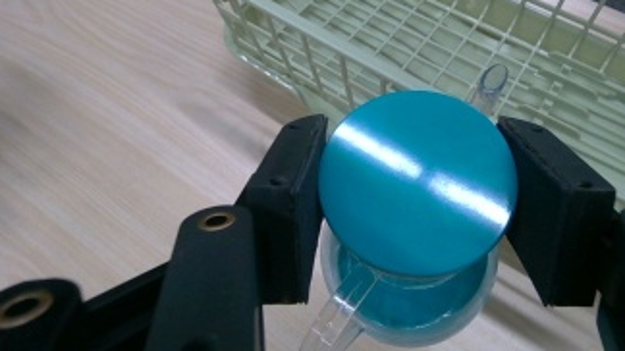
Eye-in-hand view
1. Looking at the picture, what's the actual width of the blue lid?
4 centimeters.
2. For this image, determine the depth of the blue lid.
8 centimeters.
